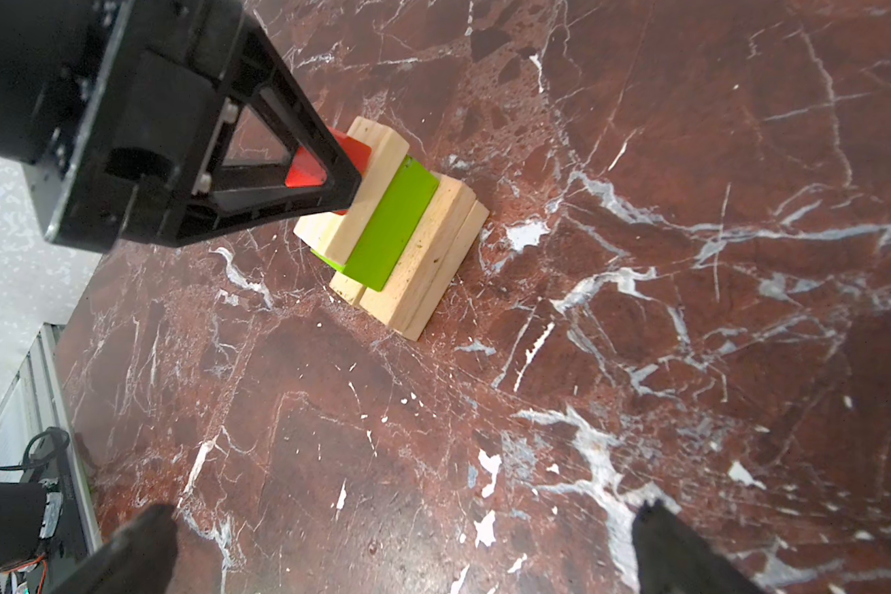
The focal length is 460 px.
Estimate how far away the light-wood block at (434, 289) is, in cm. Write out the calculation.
Real size: about 7.5 cm
Opposite edges: (406, 337), (484, 206)
Size in the image = sqrt((484 - 406)^2 + (337 - 206)^2) = 152 px
Distance from the camera = focal length * real size / size in the image = 460 * 7.5 / 152 = 22.7 cm
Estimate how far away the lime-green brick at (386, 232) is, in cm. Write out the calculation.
Real size: about 6.3 cm
Opposite edges: (349, 276), (435, 175)
Size in the image = sqrt((435 - 349)^2 + (276 - 175)^2) = 133 px
Distance from the camera = focal length * real size / size in the image = 460 * 6.3 / 133 = 21.8 cm
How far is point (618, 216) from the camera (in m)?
0.200
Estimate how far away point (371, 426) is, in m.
0.245
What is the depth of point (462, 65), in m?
0.293
